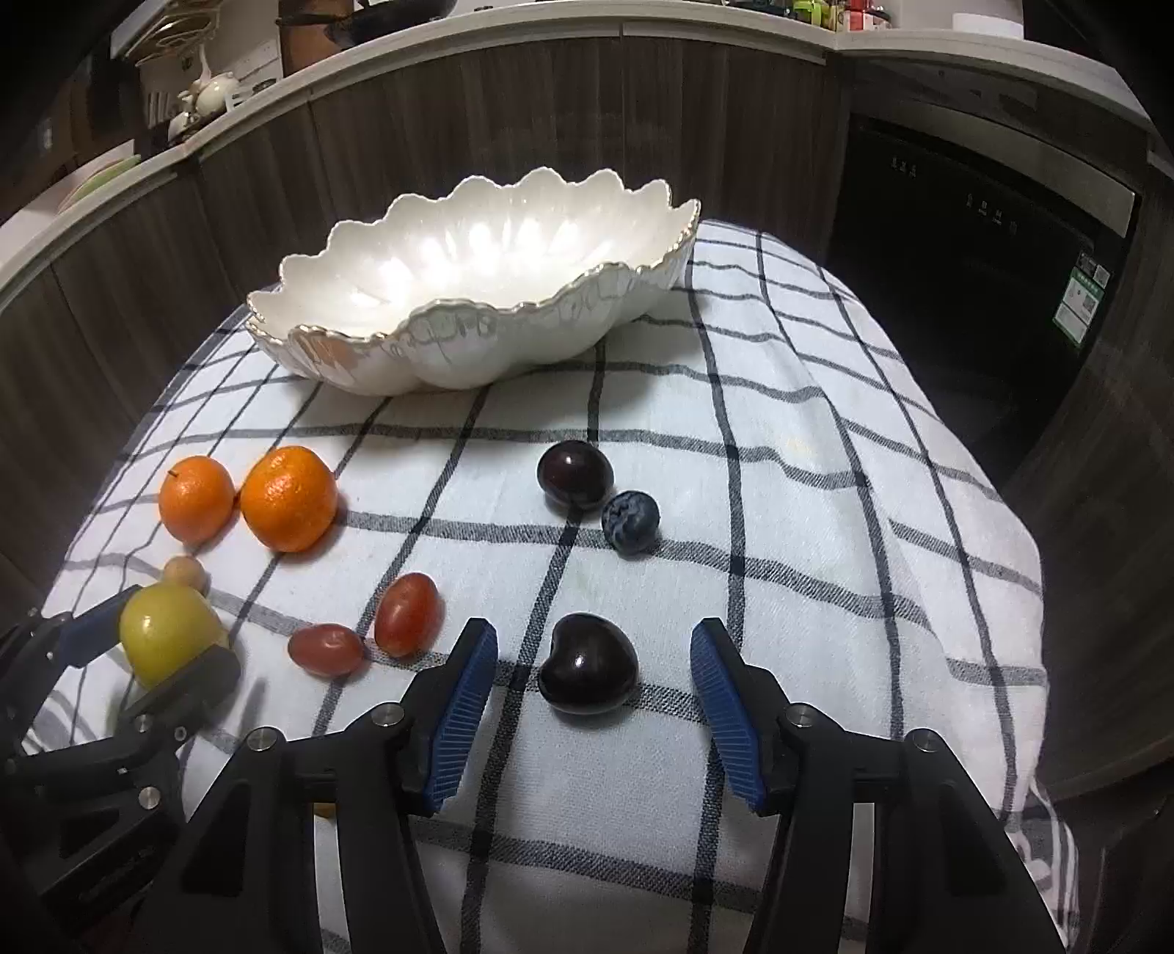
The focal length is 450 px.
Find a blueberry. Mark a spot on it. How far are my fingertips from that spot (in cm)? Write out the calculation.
Where the fingertips would meet: pixel (597, 631), depth ≈ 12.9 cm
Blueberry: pixel (629, 522), depth ≈ 15.1 cm
Forward = object depth − fingertip depth = 15.1 − 12.9 = 2.2 cm
Right of the fingertips ≈ 1.1 cm
Down from the fingertips ≈ -3.1 cm
Distance = √(forward² + right² + down²) = √(2.2² + 1.1² + (-3.1)²) = 4.0 cm
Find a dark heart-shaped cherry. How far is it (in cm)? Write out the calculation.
Location: (588, 665)
Edges: (549, 653), (637, 683)
Apparent size = √((637 − 549)² + (683 − 653)²) = 93 px
Physical size ≈ 2.5 cm
Distance = focal length × physical size ÷ apparent size = 450 × 2.5 ÷ 93 = 12.1 cm
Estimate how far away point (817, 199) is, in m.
0.64
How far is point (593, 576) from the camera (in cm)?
15.3
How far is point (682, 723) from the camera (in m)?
0.12
